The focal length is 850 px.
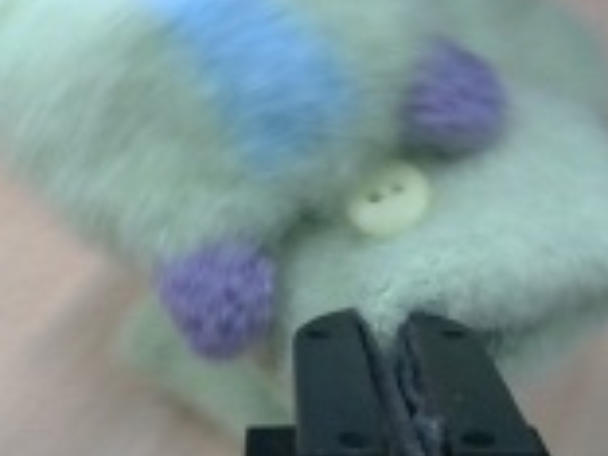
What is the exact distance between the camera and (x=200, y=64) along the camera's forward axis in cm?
11.3

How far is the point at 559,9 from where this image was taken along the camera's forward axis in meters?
0.206

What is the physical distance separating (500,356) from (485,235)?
0.020m

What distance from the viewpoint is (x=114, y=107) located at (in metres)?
0.113

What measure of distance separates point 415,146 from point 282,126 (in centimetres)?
1.9

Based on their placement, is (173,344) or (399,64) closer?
(399,64)

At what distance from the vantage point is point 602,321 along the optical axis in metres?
0.120

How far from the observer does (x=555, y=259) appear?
0.344ft

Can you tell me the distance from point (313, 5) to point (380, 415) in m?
0.059

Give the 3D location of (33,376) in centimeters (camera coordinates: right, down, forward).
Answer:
(-5.4, 3.0, 16.5)

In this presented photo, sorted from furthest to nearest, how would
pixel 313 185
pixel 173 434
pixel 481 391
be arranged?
pixel 173 434
pixel 313 185
pixel 481 391

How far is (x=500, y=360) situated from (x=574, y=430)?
0.043 metres

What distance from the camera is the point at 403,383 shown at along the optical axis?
0.303 feet

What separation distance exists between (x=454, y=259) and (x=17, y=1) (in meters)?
0.067

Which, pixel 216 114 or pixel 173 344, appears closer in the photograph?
pixel 216 114

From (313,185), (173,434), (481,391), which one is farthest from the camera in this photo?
(173,434)

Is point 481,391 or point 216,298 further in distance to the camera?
point 216,298

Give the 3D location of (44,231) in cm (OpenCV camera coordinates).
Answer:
(-5.7, 0.1, 18.7)

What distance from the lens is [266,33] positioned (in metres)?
0.114

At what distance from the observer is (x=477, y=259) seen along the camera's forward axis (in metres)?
0.104

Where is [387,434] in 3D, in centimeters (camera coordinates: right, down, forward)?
(0.8, 2.0, 8.1)

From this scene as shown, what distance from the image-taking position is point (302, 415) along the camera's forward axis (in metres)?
0.082

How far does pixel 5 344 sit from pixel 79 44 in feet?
0.268
